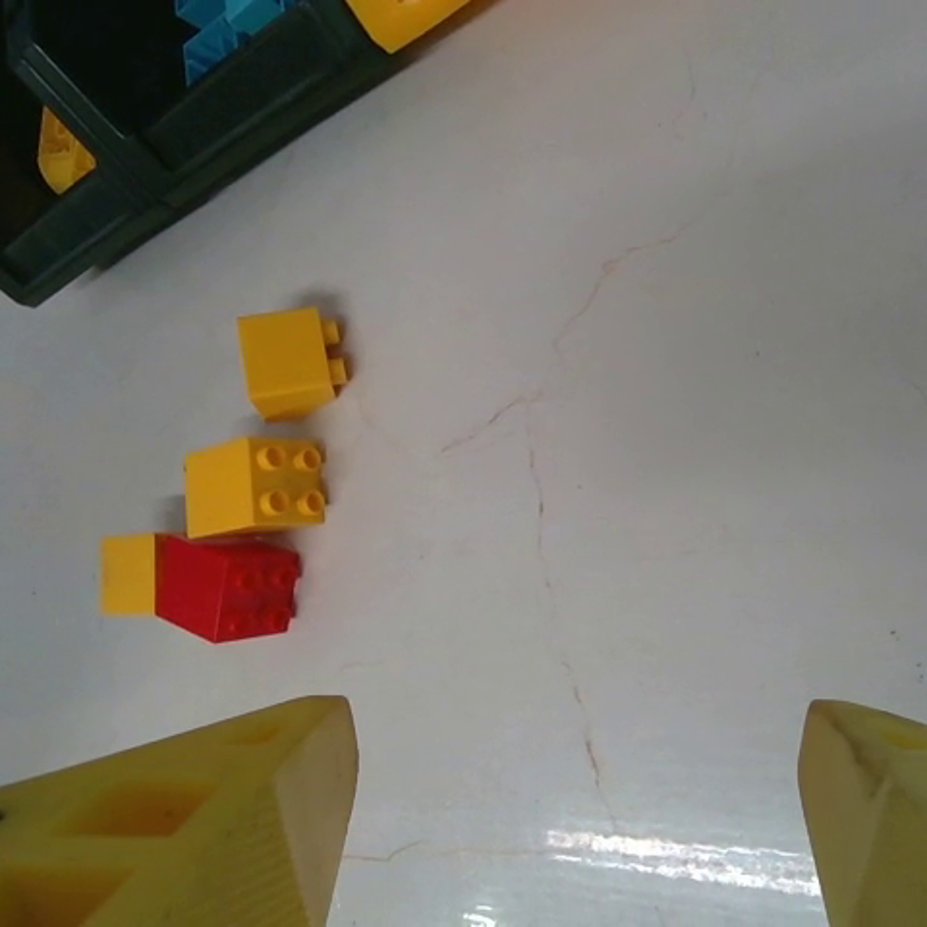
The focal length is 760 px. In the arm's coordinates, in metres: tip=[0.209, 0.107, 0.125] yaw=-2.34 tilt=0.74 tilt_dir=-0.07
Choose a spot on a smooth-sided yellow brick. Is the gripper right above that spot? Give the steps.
Smooth-sided yellow brick: pixel (128, 555)
Spot straight below the gripper: (807, 628)
Gap right in the image ≈ -0.255 m
Gap up in the image ≈ 0.012 m
Image right, in the arm's axes = (cos(yaw), sin(yaw)) = (cos(-2.34), sin(-2.34)) = (-0.696, -0.718)
Image up, in the arm's axes = (-sin(yaw), cos(yaw)) = (0.718, -0.696)
Move = gap right * image right + gap up * image up = -0.255 * (-0.696, -0.718) + 0.012 * (0.718, -0.696) = (0.186, 0.175) m
Target = tip + move = (0.209, 0.107) + (0.186, 0.175) = (0.395, 0.282) m
Length of the move = sqrt(0.186^2 + 0.175^2) = 0.255 m
Lined up (within 0.02 m)? 0.255 >= 0.02, so no
